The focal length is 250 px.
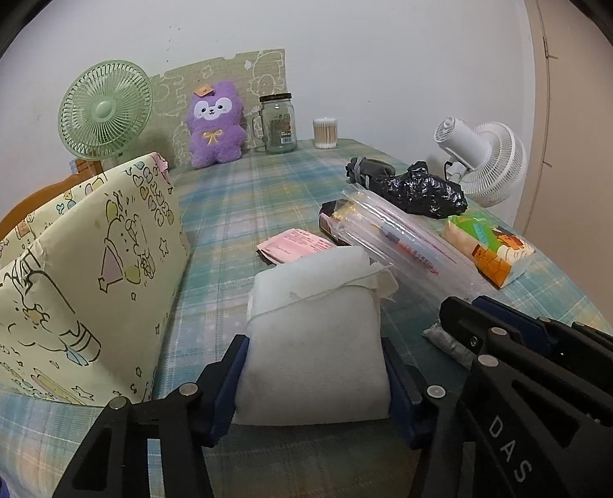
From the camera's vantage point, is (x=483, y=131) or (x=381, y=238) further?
(x=483, y=131)

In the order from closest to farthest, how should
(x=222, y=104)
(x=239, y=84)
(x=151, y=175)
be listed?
(x=151, y=175) < (x=222, y=104) < (x=239, y=84)

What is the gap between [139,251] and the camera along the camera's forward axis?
12.1cm

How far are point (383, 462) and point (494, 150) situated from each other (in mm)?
764

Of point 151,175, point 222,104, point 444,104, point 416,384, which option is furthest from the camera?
point 444,104

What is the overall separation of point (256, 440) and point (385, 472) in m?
0.057

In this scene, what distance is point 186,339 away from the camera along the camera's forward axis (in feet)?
0.447

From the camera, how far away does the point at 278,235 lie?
0.704 feet

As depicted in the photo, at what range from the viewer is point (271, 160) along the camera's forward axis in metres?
0.498

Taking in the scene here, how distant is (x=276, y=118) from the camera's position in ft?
1.640

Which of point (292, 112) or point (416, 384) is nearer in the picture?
point (416, 384)

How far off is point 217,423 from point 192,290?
128mm

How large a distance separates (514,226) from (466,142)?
2.414ft

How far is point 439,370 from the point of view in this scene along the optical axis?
4.15 inches

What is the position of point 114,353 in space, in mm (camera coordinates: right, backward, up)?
(-83, -79, -42)

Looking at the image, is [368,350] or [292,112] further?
[292,112]

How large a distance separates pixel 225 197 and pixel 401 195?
0.748 feet

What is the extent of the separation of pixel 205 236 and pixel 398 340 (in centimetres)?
20.2

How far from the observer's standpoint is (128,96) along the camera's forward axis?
34.3 cm

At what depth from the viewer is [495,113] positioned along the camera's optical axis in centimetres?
67.5

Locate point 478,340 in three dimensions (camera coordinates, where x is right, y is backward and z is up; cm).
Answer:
(7.2, -8.3, -3.6)

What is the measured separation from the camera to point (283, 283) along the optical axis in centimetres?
12.8

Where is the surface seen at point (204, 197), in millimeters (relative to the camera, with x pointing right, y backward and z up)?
(-148, -346, 78)
